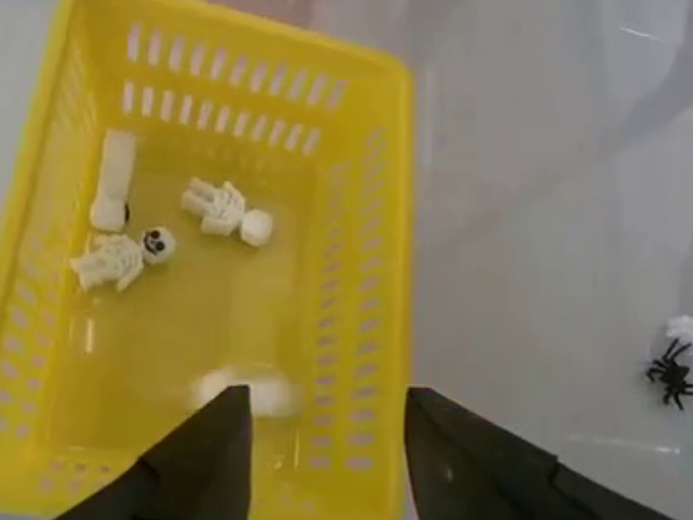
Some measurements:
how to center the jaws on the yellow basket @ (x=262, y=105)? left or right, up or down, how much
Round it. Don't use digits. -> Left two centimetres, up five centimetres.
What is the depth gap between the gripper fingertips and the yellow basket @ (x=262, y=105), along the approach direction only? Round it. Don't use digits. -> Thirteen centimetres.
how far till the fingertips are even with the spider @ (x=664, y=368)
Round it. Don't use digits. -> Fourteen centimetres.
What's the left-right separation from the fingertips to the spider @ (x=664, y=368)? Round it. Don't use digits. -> Right sixteen centimetres.
